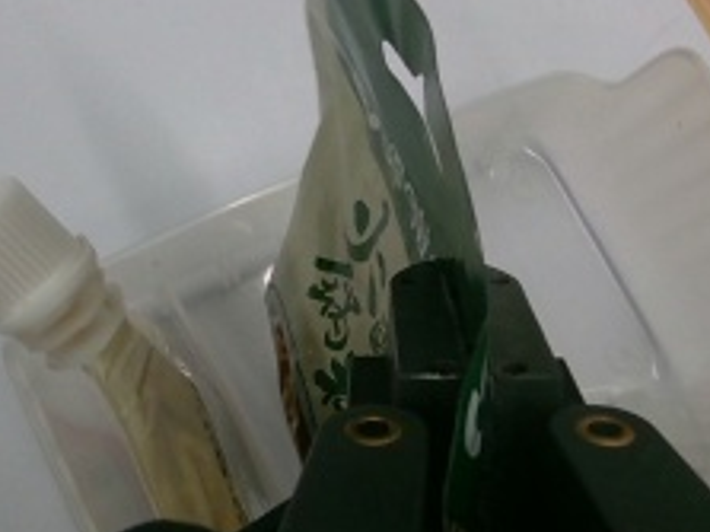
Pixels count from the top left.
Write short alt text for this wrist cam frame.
A black gripper holds a packet with green lettering above a clear plastic tray, with a white-capped container at the left.
How far away does the white screw cap at (11, 253) sit from the point where this was shot?
0.103m.
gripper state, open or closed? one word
Closed
How far does the camera sit from the surface at (11, 106)?
0.276m.
Please tell me the depth of the surface at (616, 119) as seen from the camera.
0.270m.
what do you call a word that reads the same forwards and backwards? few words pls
A palindrome
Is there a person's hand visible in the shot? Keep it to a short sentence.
No, there's no hand in view.
